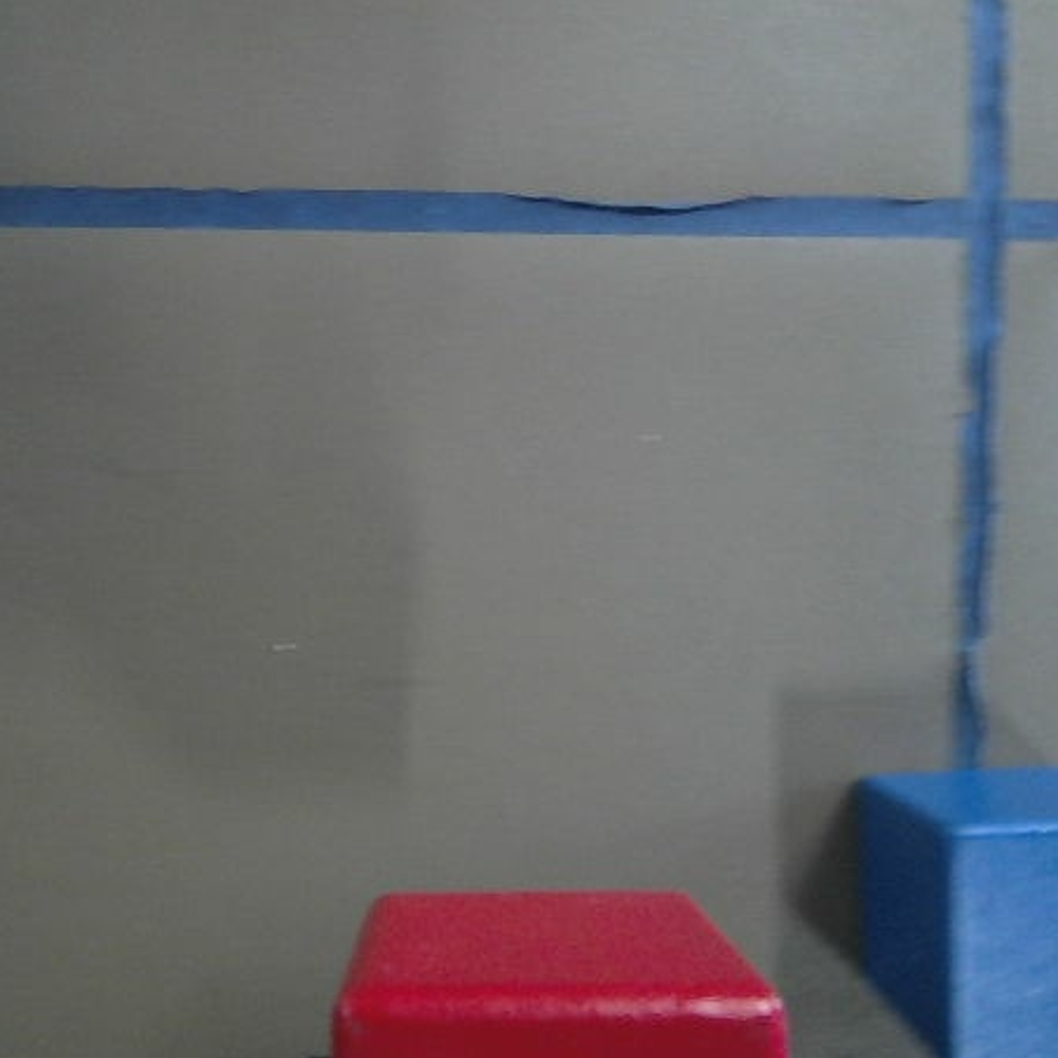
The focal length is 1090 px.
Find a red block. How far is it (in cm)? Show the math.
Location: (559, 993)
Endpoints: (341, 988), (775, 988)
Apparent size = 775 - 341 = 434 px
Physical size ≈ 5.2 cm
Depth = focal length * physical size / apparent size = 1090 * 5.2 / 434 = 13.1 cm
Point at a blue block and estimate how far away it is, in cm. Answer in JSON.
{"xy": [1026, 911], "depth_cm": 21.2}
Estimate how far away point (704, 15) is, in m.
0.264
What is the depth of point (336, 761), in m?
0.261
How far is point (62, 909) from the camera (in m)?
0.260
